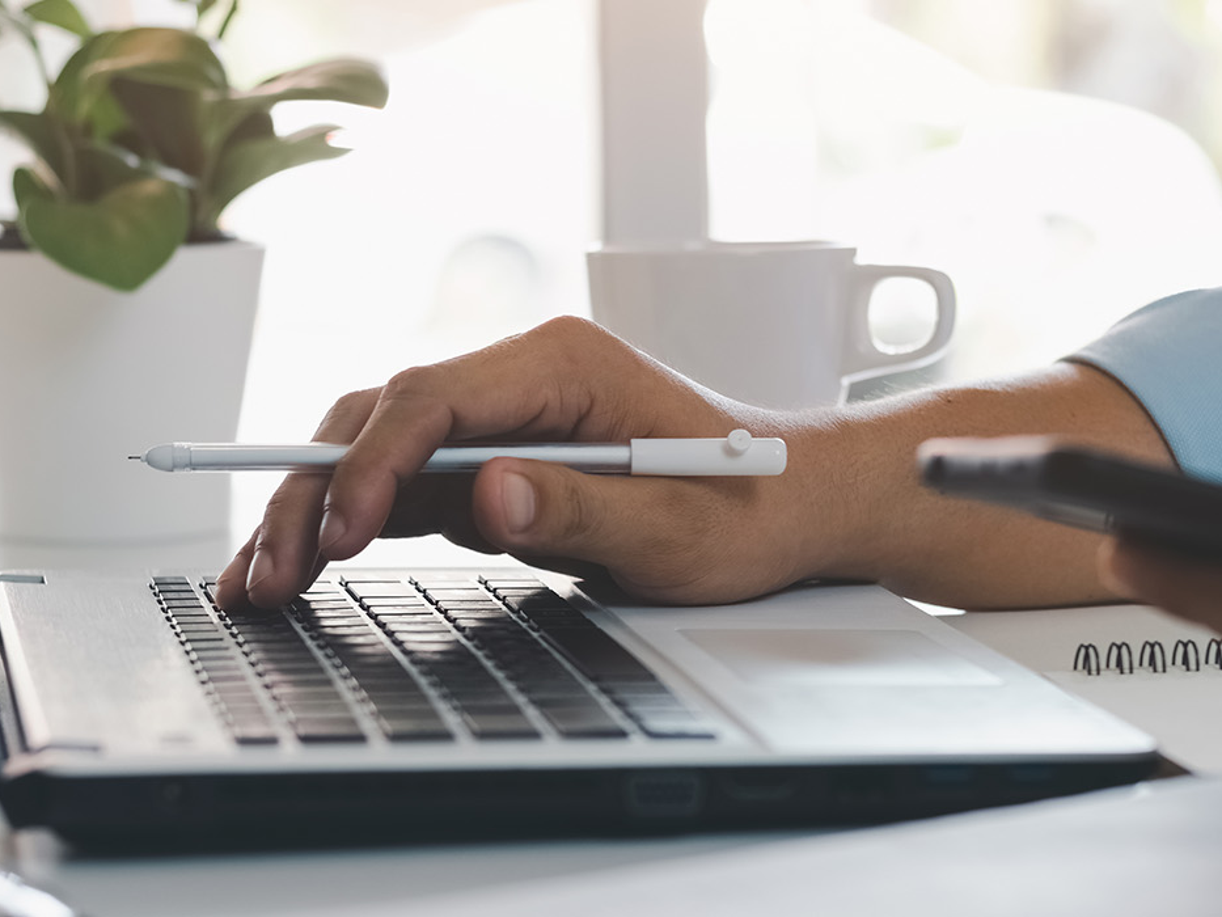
1. Depth to the laptop keyboard, please. In cm, please. Just the number.
51.7
2. Depth to the white coffee mug, please. In cm, please. Just the number.
83.4
3. Depth to the white stylus pen, please. In cm, please. Just the number.
62.5
4. Depth to the surface at (838, 569), please. In cm, please. Just the number.
66.7
5. Depth to the surface at (347, 778), please. In cm, please. Just the number.
43.3
6. Depth to the surface at (848, 478), please. In cm, please. Just the number.
66.1
7. Less than 140 cm from the camera: is that where the surface at (34, 519) is?
yes
8. Find the distance between the white coffee mug at (760, 315) and the laptop keyboard at (421, 666). In cm, please. Just the number.
34.4
